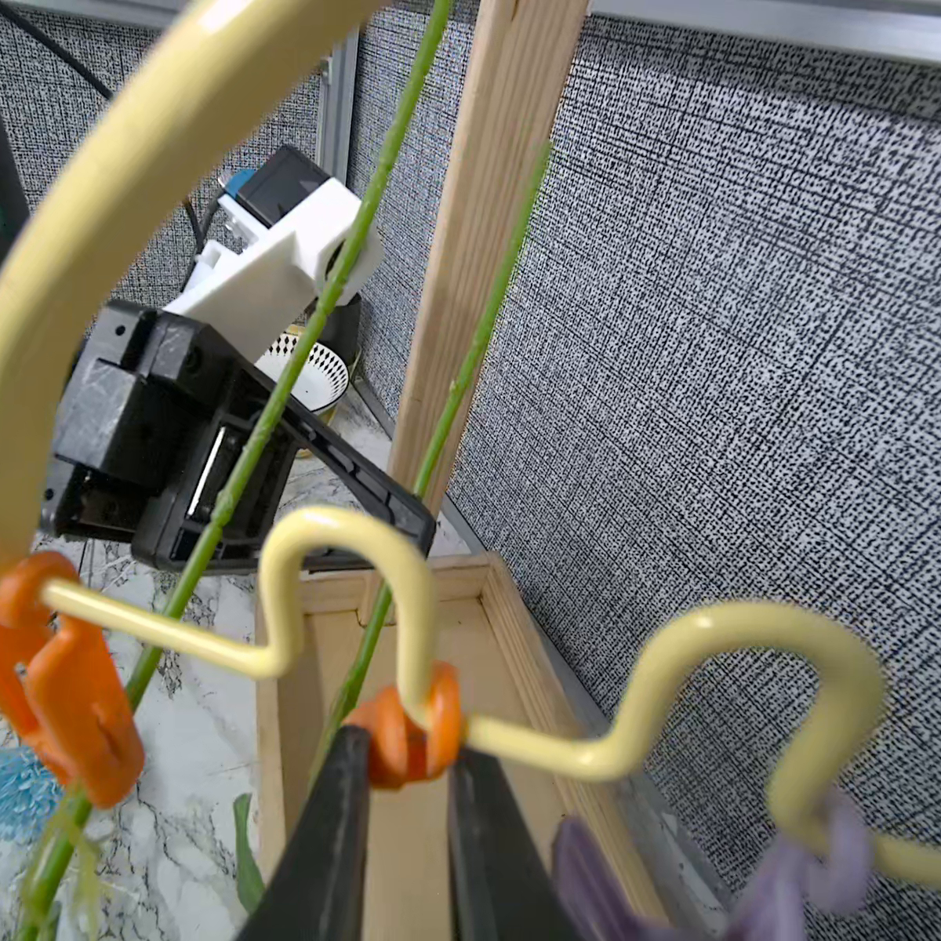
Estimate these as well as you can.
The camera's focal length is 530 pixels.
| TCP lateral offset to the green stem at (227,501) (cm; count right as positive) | -5.4 |
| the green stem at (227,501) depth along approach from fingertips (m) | 0.071 |
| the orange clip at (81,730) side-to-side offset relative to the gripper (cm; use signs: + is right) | -6.6 |
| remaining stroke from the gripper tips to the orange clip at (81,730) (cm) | 0.9 |
